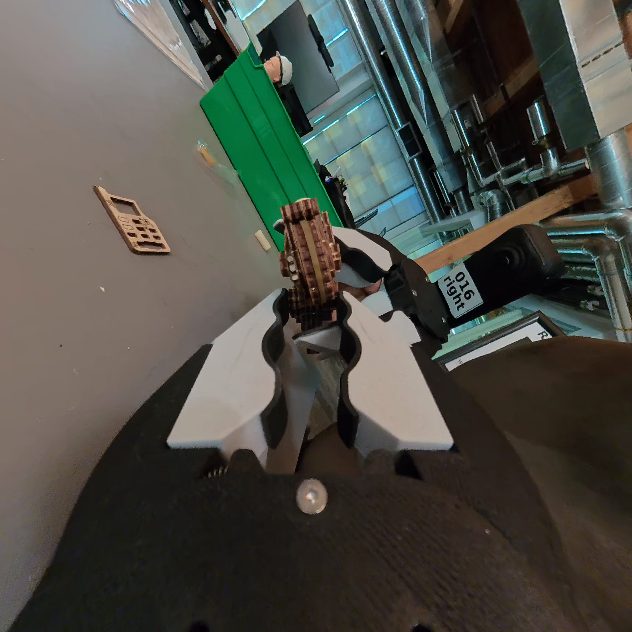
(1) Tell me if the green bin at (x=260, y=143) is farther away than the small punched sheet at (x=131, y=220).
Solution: Yes
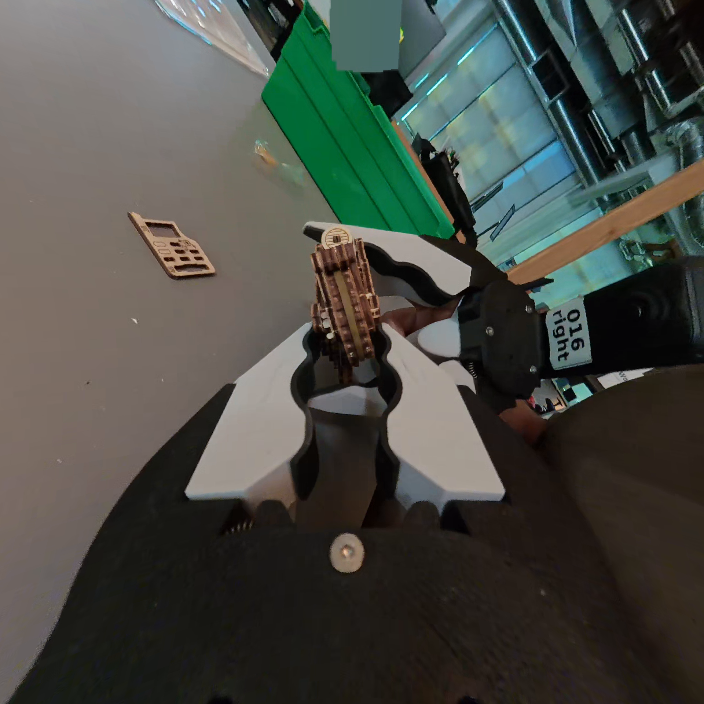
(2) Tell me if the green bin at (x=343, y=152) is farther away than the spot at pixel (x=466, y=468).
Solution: Yes
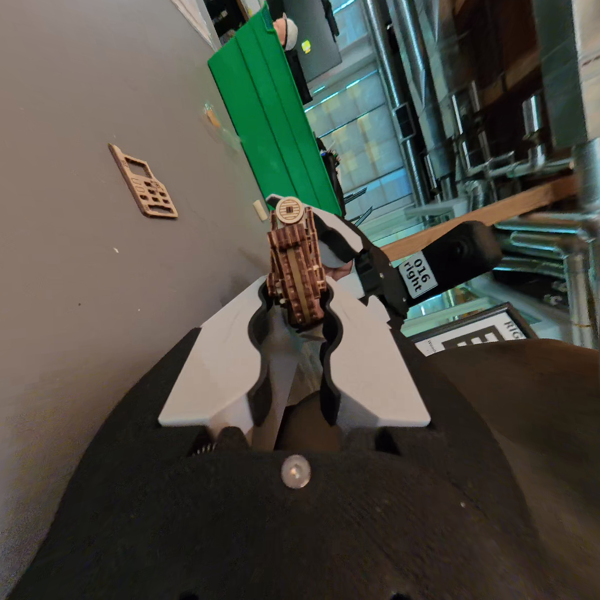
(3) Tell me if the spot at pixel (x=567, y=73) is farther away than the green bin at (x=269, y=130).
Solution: Yes
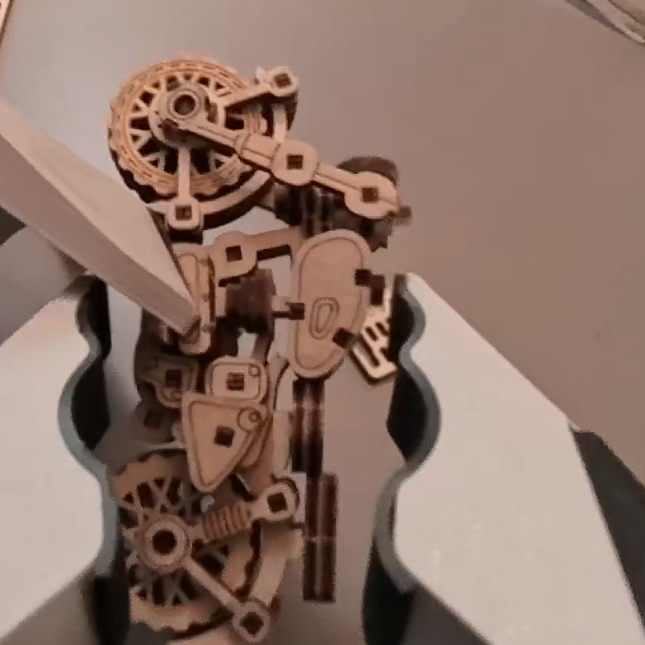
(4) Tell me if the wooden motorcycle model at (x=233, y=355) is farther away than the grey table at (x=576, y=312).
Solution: No
